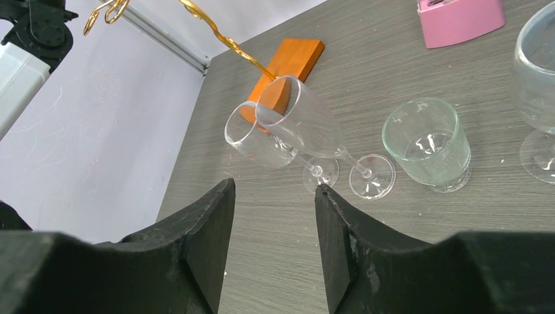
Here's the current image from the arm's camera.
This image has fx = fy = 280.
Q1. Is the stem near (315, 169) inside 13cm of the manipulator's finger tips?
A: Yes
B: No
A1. B

